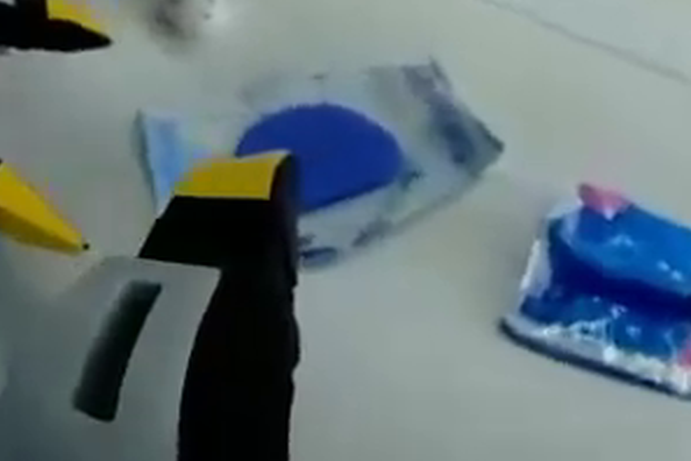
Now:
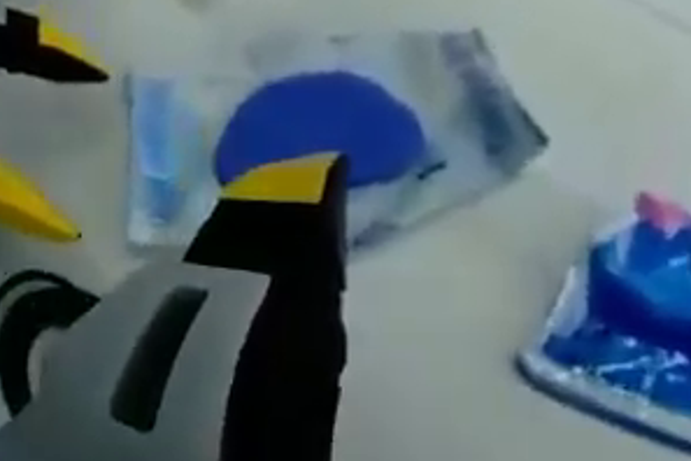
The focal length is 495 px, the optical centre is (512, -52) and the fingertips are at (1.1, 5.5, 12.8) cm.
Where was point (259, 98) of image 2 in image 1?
[257, 131]
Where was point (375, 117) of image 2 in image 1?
[358, 139]
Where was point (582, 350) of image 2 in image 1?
[553, 309]
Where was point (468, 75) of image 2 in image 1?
[432, 100]
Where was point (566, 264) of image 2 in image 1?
[530, 241]
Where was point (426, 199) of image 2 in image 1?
[409, 203]
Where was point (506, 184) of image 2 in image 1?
[473, 186]
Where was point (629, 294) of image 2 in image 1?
[585, 261]
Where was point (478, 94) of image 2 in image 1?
[441, 114]
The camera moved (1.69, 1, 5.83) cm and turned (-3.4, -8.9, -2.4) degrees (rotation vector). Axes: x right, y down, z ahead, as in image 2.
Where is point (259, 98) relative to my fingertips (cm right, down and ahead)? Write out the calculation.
Same point in image 1: (257, 131)
Lens distortion: too large to triangulate
Depth by eye ≈ 23.4 cm
Right of the camera ≈ -13.7 cm
Down from the camera ≈ 8.2 cm
From the fingertips = (right, down, depth) - fingertips = (-13.7, 8.2, 23.4) - (1.1, 5.5, 12.8) = (-14.8, 2.7, 10.6) cm
If I closed now, would that point be between the fingertips? no
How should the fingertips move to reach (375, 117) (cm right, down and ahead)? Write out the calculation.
Same point in image 1: (358, 139)
Lens distortion: too large to triangulate
Depth by eye ≈ 23.9 cm
Right of the camera ≈ -7.1 cm
Down from the camera ≈ 8.8 cm
From the fingertips = (right, down, depth) - fingertips = (-7.1, 8.8, 23.9) - (1.1, 5.5, 12.8) = (-8.2, 3.3, 11.1) cm
If I closed now, would that point be between the fingertips? no
